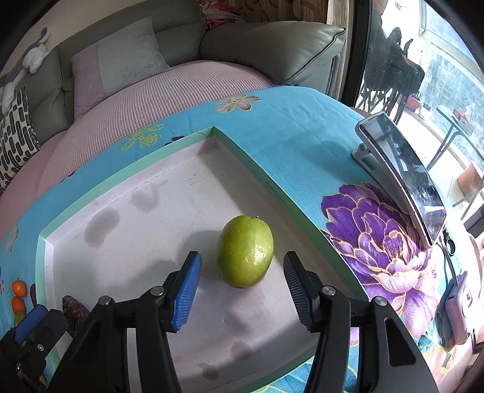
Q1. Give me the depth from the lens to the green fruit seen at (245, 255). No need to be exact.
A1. It's about 4 in away.

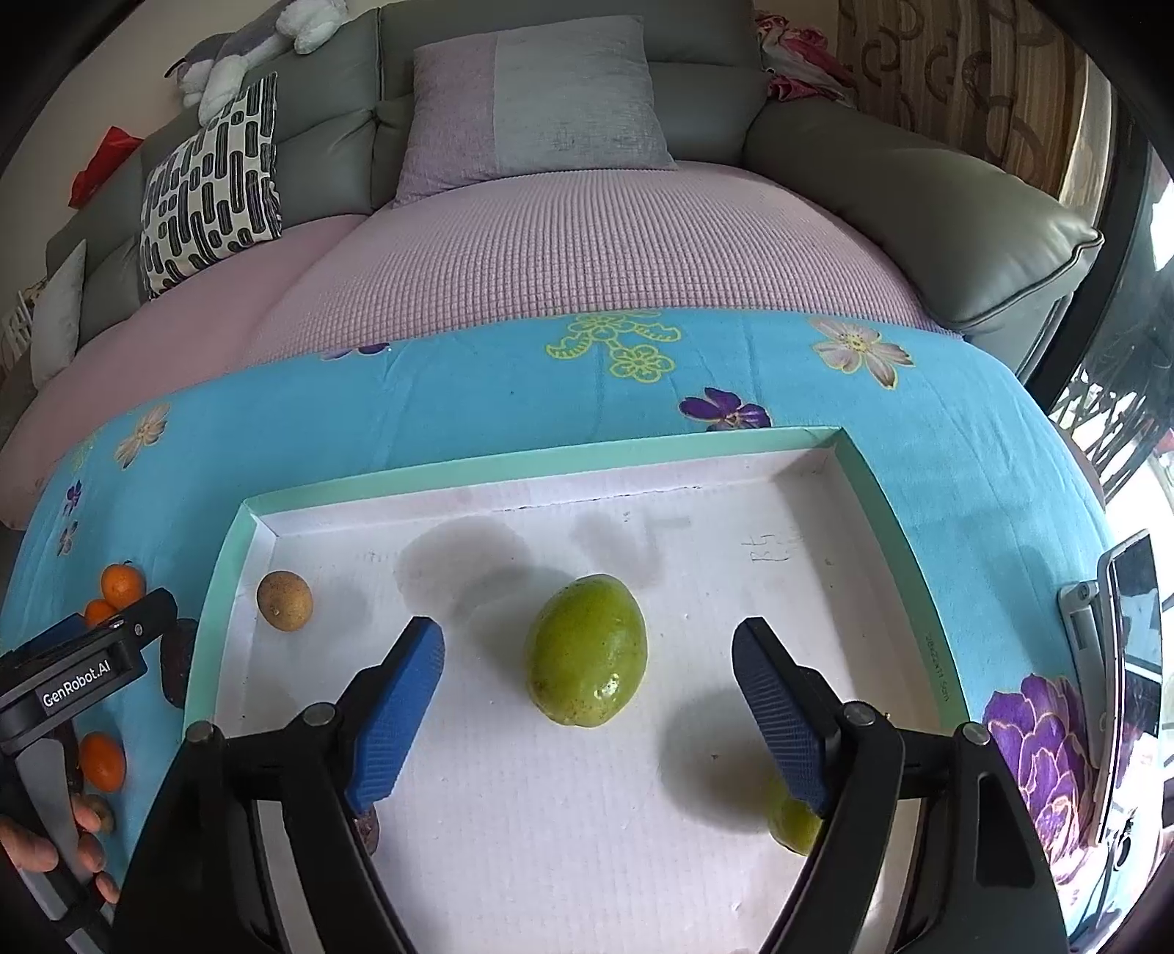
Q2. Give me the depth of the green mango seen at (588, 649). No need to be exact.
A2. It's about 5 in away.

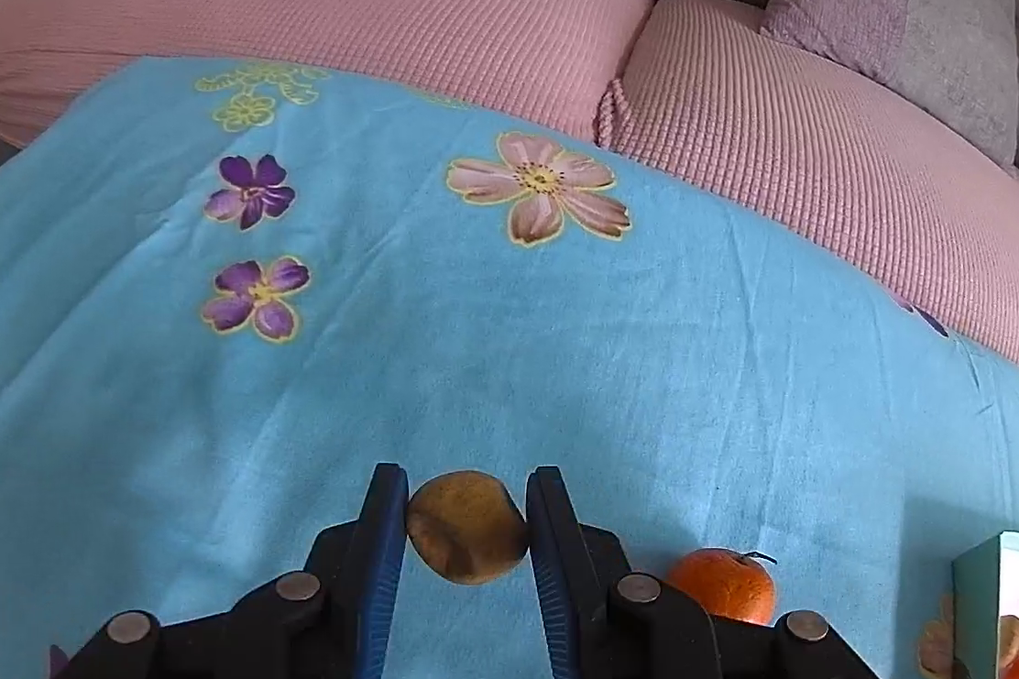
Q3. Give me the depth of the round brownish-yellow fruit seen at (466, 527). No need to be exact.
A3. It's about 4 in away.

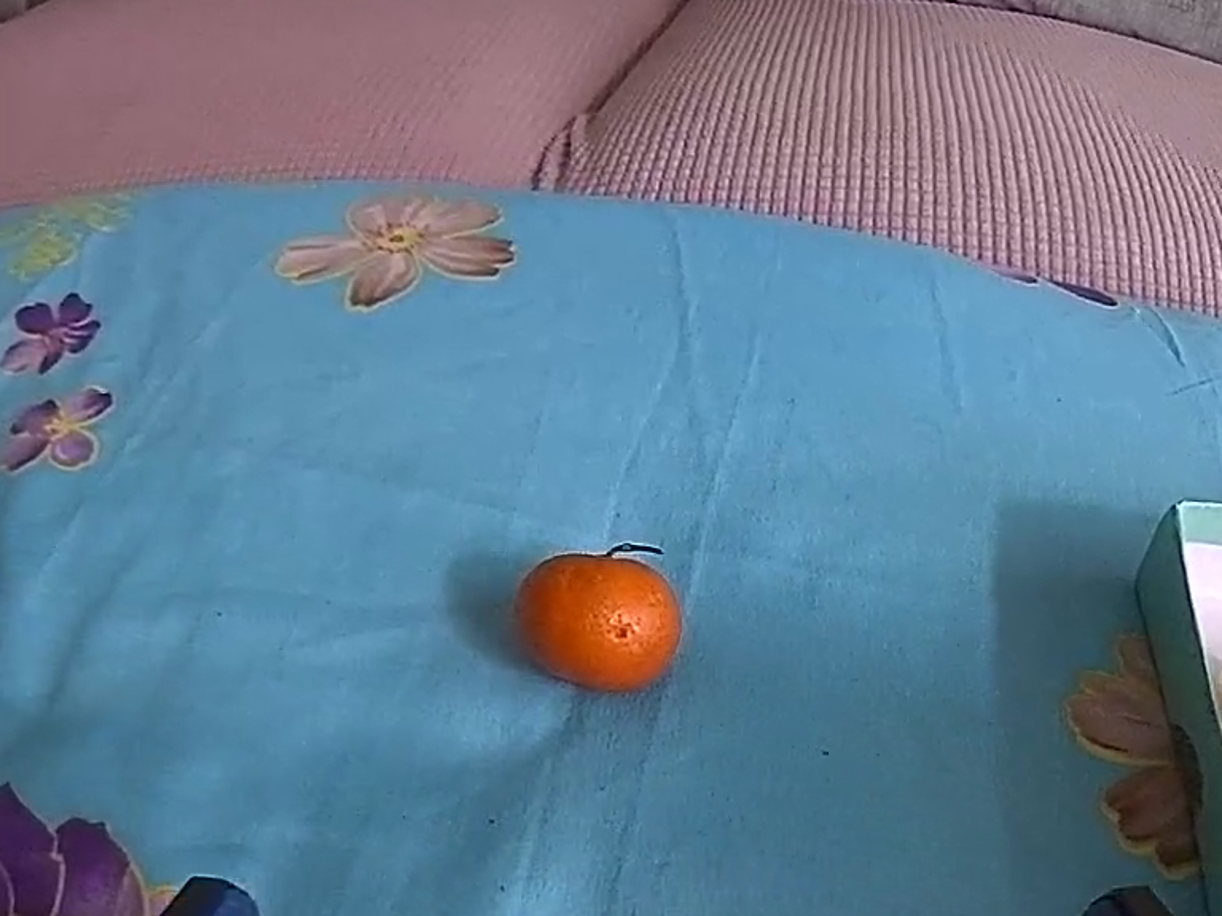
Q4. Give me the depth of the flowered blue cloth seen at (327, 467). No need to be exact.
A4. It's about 10 in away.

